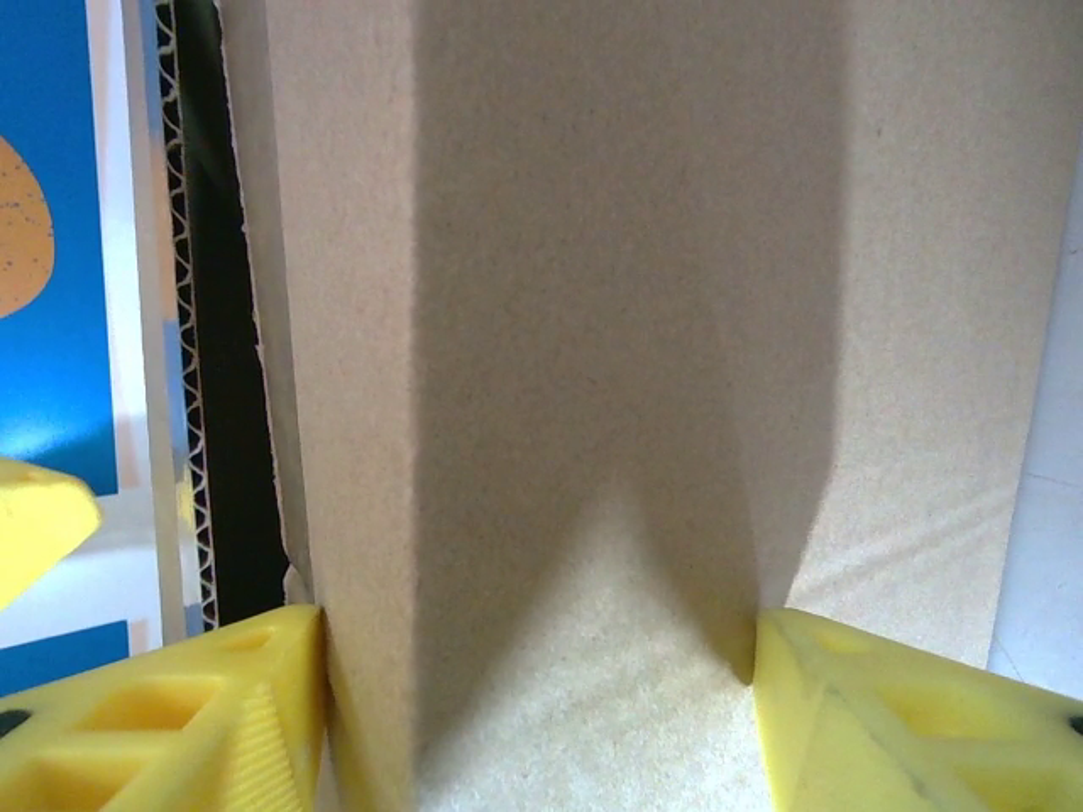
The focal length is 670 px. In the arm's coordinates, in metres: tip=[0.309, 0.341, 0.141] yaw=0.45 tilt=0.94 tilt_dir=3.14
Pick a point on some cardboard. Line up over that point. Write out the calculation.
Cardboard: at (559, 425)
Going straight down, the gripper lands at: (547, 643)
Error right in the image ≈ 0.016 m
Error up in the image ≈ 0.033 m
Image right, in the arm's axes = (cos(yaw), sin(yaw)) = (cos(0.45), sin(0.45)) = (0.900, 0.435)
Image up, in the arm's axes = (-sin(yaw), cos(yaw)) = (-0.435, 0.900)
Move = error right × image right + error up × image up = 0.016 × (0.900, 0.435) + 0.033 × (-0.435, 0.900) = (0.000, 0.037) m
Goal = tip + move = (0.309, 0.341) + (0.000, 0.037) = (0.309, 0.378) m
Length of the move = √(0.000² + 0.037²) = 0.037 m
Lined up to begin with (within 0.02 m)? 0.037 ≥ 0.02, so no
